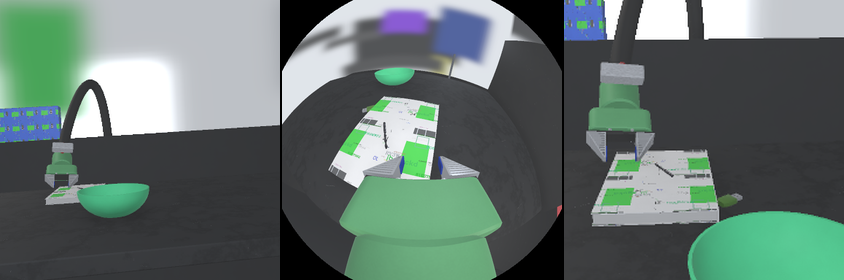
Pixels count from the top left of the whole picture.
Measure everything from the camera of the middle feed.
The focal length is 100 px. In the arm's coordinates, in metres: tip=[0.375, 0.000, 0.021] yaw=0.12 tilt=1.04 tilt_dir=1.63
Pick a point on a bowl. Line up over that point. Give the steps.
Bowl: at (394, 78)
Spot straight below the gripper: (420, 162)
Offset right in the picture ≈ -0.092 m
Offset up in the picture ≈ 0.268 m
Picture right, in the arm's axes = (cos(yaw), sin(yaw)) = (cos(0.12), sin(0.12)) = (0.993, 0.120)
Picture up, in the arm's axes = (-sin(yaw), cos(yaw)) = (-0.120, 0.993)
Move = offset right × picture right + offset up × picture up = -0.092 × (0.993, 0.120) + 0.268 × (-0.120, 0.993) = (-0.124, 0.255) m
Target = tip + move = (0.375, 0.000) + (-0.124, 0.255) = (0.251, 0.255) m
Distance to move = √((-0.124)² + 0.255²) = 0.284 m
Lined up before the move (within 0.02 m)? 0.284 ≥ 0.02, so no
